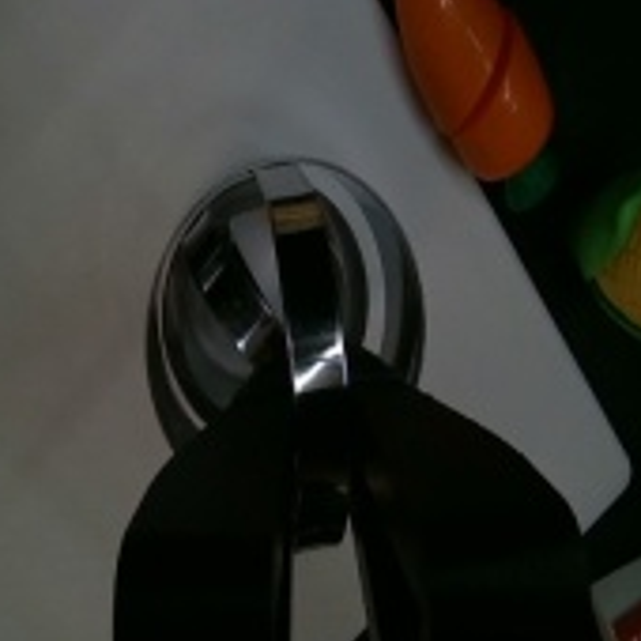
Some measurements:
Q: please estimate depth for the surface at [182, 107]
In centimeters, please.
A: approx. 21.5 centimeters
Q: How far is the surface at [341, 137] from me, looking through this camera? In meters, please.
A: approx. 0.226 meters
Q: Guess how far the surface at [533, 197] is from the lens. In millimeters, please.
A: approx. 226 millimeters
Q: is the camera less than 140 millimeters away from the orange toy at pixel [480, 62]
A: no
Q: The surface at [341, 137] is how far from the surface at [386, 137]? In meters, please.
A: approx. 0.018 meters
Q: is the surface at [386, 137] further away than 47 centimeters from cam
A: no
